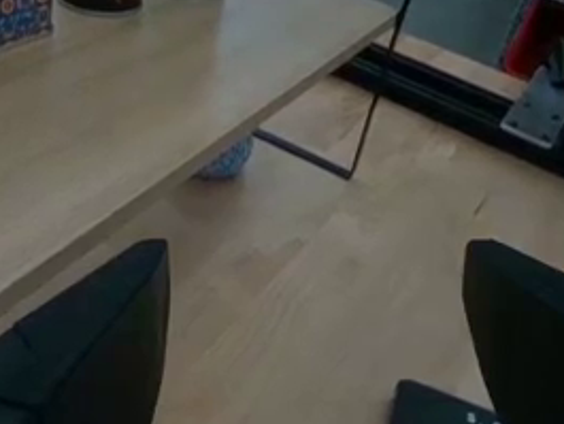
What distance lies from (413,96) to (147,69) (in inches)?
15.68

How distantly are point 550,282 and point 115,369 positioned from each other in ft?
0.180

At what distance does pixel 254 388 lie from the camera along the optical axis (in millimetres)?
392

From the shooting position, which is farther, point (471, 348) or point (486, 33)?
point (486, 33)

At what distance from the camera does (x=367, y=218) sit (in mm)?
535

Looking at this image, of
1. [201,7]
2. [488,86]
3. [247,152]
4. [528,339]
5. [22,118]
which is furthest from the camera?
[488,86]

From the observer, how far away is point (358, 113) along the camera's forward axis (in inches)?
26.02

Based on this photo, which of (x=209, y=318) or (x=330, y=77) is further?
(x=330, y=77)

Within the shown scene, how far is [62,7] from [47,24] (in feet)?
0.127

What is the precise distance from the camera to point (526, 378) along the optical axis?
9.0 centimetres

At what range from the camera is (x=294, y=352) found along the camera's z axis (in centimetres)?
41.8

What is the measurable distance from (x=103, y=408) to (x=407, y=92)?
64.3 cm

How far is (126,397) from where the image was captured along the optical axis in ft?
0.275

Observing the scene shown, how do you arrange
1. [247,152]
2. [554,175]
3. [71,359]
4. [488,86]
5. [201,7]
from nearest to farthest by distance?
[71,359] → [201,7] → [247,152] → [554,175] → [488,86]

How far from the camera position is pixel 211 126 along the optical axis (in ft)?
1.033

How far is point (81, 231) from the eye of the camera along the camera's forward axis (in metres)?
0.243

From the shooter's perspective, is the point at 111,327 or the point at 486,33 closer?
the point at 111,327

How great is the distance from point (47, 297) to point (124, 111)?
0.154 meters

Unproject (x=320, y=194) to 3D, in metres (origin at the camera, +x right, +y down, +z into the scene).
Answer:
(0.030, -0.014, 0.548)

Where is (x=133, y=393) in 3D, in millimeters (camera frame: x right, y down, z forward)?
(-19, 22, 87)

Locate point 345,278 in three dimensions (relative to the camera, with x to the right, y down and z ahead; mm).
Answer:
(43, 44, 478)

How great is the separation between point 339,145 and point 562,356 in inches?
20.95

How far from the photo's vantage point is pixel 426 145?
63.9 cm
